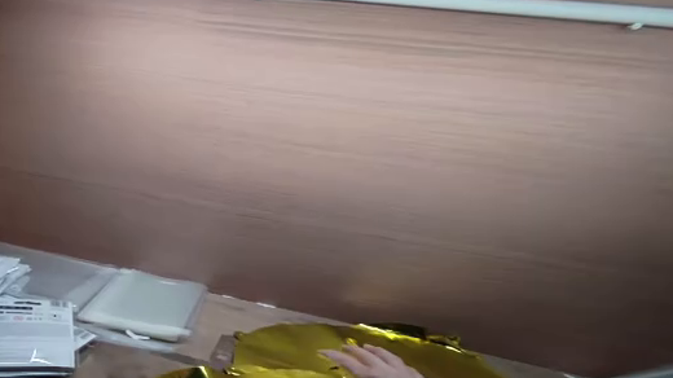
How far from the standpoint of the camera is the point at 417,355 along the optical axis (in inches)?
25.88

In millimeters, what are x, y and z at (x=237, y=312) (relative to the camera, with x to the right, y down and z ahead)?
(-148, 263, 621)

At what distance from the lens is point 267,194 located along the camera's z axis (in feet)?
2.073

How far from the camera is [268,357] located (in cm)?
50.5

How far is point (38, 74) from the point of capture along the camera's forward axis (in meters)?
0.540

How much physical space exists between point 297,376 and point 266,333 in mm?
111

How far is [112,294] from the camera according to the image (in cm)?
52.7

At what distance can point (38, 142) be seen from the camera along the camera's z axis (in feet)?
1.866

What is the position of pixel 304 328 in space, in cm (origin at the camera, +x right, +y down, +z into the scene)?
(-4.3, 28.8, 62.8)

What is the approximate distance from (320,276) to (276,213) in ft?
0.530

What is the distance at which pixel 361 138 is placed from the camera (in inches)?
24.51

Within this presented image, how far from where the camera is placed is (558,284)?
2.350ft

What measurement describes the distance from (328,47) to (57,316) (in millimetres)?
566

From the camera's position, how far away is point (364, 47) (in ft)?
1.932

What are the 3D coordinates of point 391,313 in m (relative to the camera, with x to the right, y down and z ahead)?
(0.087, 0.271, 0.714)

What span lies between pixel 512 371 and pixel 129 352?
0.573 meters
